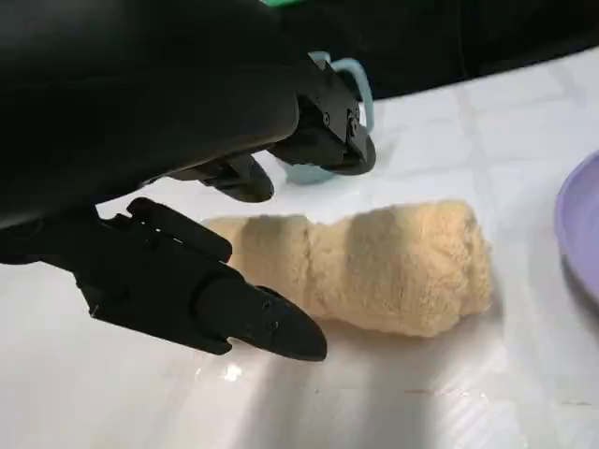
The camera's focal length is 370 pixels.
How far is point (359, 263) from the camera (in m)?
0.167
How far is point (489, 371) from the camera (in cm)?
16.3
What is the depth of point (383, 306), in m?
0.163
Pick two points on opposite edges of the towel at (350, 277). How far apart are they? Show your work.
True span: about 5.2 cm
Endpoints: (346, 218), (354, 325)
Span in the image = sqrt((354 - 346)^2 + (325 - 218)^2) = 107 px
